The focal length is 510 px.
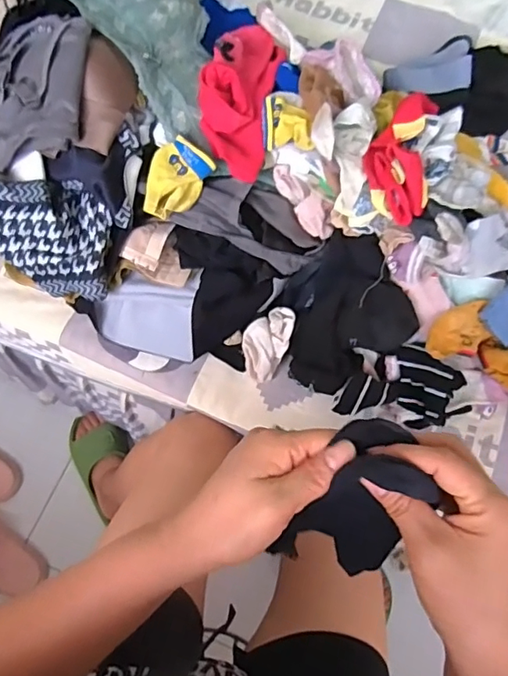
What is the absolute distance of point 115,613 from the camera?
11.65 inches

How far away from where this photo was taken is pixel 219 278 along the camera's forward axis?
619 millimetres

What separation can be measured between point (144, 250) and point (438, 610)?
47.4cm

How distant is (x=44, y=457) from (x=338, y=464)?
87.3cm

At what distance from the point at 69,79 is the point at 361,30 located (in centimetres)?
62.6

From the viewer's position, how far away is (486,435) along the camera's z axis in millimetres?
637

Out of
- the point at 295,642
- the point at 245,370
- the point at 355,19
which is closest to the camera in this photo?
the point at 295,642

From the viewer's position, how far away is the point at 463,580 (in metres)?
0.270

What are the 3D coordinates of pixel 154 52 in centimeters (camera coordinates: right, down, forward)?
(-11.6, -33.2, 59.0)

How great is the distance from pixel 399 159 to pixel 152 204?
10.69 inches

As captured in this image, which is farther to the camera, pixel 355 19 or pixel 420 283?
pixel 355 19

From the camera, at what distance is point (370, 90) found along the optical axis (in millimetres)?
600

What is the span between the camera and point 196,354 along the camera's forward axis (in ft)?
2.010

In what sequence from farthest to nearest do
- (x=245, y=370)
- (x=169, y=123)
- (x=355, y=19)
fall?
(x=355, y=19)
(x=245, y=370)
(x=169, y=123)

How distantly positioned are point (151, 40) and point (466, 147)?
0.478 m

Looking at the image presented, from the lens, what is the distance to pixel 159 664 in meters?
0.527

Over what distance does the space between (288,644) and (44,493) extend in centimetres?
64.6

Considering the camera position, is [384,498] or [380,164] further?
[380,164]

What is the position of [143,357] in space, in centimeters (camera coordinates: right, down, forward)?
(-14.4, 2.6, 66.1)

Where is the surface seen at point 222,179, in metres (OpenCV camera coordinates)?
(-0.037, -0.186, 0.592)

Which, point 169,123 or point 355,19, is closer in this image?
point 169,123

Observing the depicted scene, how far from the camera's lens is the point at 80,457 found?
3.288 feet

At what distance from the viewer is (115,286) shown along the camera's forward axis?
62.6cm
